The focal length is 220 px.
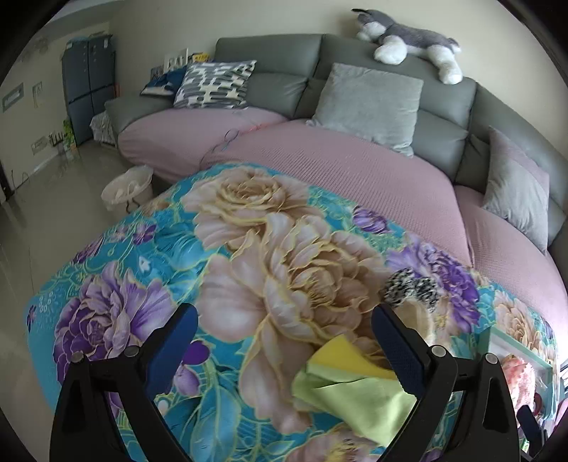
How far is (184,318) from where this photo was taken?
3.60 inches

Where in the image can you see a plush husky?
(412, 36)

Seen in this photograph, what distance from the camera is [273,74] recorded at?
0.904m

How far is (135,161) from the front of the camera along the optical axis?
822mm

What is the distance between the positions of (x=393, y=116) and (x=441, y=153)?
27.1 cm

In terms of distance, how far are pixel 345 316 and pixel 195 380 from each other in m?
0.184

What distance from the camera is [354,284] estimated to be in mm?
275

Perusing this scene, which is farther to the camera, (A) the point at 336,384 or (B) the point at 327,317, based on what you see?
(B) the point at 327,317

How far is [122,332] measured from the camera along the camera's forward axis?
0.634 ft

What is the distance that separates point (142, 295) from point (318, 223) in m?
0.281

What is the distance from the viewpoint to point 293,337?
225 mm

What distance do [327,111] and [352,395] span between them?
2.759ft

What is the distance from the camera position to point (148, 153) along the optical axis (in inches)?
29.41

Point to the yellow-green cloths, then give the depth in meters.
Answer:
[351,387], 0.154 meters

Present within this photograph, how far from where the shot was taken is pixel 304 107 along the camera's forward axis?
35.38 inches

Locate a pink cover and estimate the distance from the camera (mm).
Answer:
(337,156), 539 mm

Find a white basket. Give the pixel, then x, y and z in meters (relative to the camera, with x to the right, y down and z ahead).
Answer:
(128, 185), at (-0.667, -0.256, 0.743)

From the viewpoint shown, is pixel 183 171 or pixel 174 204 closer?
pixel 174 204

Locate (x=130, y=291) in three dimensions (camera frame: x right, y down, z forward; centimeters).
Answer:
(-20.1, 6.1, 23.1)

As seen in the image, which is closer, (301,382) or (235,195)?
(301,382)

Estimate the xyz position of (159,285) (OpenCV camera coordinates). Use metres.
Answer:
(-0.159, 0.053, 0.247)
